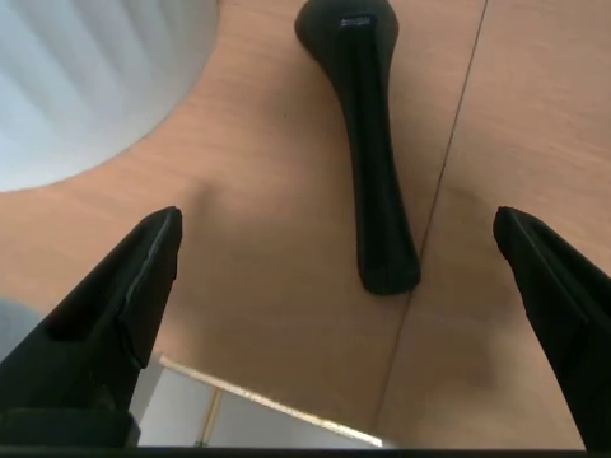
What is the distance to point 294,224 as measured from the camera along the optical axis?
16.0 centimetres

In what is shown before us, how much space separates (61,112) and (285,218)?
9.2cm

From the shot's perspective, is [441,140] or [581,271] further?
[441,140]

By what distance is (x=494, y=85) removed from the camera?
0.186m

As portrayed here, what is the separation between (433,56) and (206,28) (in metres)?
0.107

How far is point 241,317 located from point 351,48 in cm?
12.0

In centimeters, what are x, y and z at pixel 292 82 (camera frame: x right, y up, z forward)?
(-0.6, 6.6, 18.5)

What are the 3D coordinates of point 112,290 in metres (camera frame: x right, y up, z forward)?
(-0.042, -0.013, 0.090)

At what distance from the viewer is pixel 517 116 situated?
179mm

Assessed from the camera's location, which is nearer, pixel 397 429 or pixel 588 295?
pixel 588 295

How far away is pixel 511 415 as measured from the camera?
134mm

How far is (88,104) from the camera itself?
15.9 centimetres

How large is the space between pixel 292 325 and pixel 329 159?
0.224 ft

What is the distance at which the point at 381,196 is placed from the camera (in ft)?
0.517

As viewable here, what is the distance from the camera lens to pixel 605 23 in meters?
0.196

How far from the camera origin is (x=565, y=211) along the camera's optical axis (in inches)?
6.29

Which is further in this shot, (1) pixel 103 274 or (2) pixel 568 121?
(2) pixel 568 121

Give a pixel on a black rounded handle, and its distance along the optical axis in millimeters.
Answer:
[374, 166], 162 millimeters
